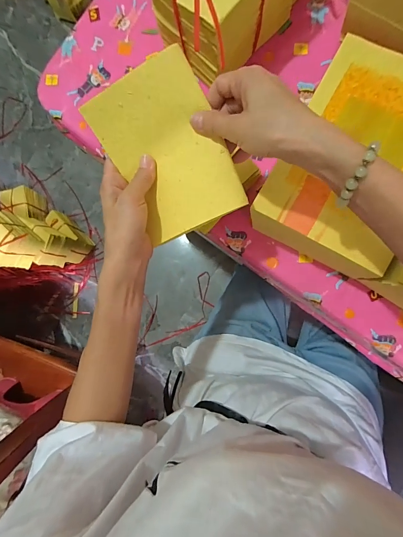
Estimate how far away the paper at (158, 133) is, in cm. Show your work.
Edge pixels: (130, 71), (212, 223)
Physical size ≈ 17.7 cm
Size in pixels = √((212 - 130)² + (223 - 71)²) = 173 px
Focal length ≈ 300 px
Depth = focal length × physical size / size in pixels = 300 × 17.7 / 173 = 30.7 cm
